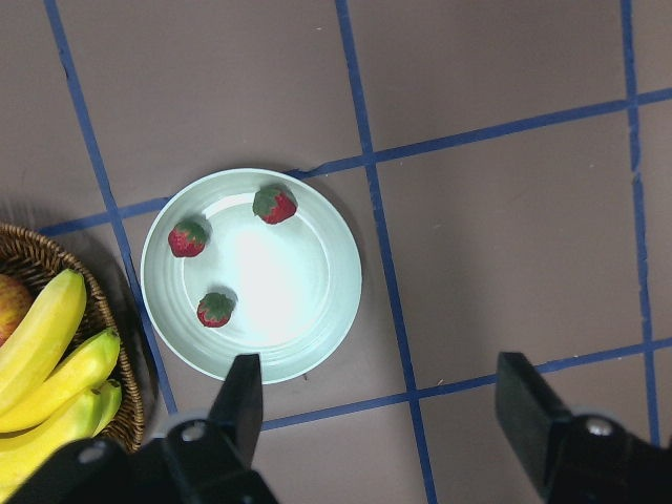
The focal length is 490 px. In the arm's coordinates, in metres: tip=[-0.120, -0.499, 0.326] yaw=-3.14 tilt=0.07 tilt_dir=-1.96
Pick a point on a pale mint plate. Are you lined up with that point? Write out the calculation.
Pale mint plate: at (292, 272)
Spot straight below the gripper: (356, 247)
Gap right in the image ≈ -0.060 m
Gap up in the image ≈ -0.024 m
Image right, in the arm's axes = (cos(yaw), sin(yaw)) = (cos(-3.14), sin(-3.14)) = (-1.000, -0.002)
Image up, in the arm's axes = (-sin(yaw), cos(yaw)) = (0.002, -1.000)
Move = gap right * image right + gap up * image up = -0.060 * (-1.000, -0.002) + (-0.024) * (0.002, -1.000) = (0.060, 0.024) m
Target = tip + move = (-0.120, -0.499) + (0.060, 0.024) = (-0.060, -0.475) m
Length of the move = sqrt(0.060^2 + 0.024^2) = 0.065 m
Lined up (within 0.02 m)? 0.065 >= 0.02, so no
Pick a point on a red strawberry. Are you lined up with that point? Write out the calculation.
Red strawberry: at (274, 205)
Spot straight below the gripper: (356, 247)
Gap right in the image ≈ -0.070 m
Gap up in the image ≈ 0.040 m
Image right, in the arm's axes = (cos(yaw), sin(yaw)) = (cos(-3.14), sin(-3.14)) = (-1.000, -0.002)
Image up, in the arm's axes = (-sin(yaw), cos(yaw)) = (0.002, -1.000)
Move = gap right * image right + gap up * image up = -0.070 * (-1.000, -0.002) + 0.040 * (0.002, -1.000) = (0.070, -0.040) m
Target = tip + move = (-0.120, -0.499) + (0.070, -0.040) = (-0.050, -0.539) m
Length of the move = sqrt(0.070^2 + (-0.040)^2) = 0.081 m
Lined up (within 0.02 m)? 0.081 >= 0.02, so no
